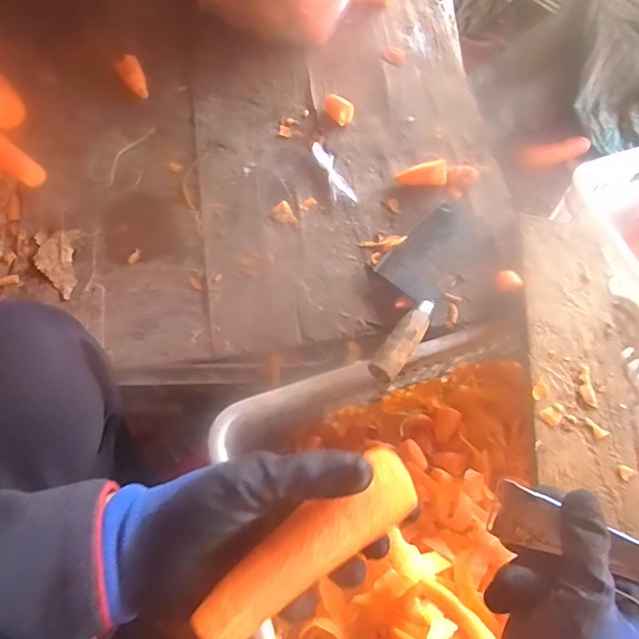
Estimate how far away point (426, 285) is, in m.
0.554
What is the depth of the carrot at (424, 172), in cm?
62.5
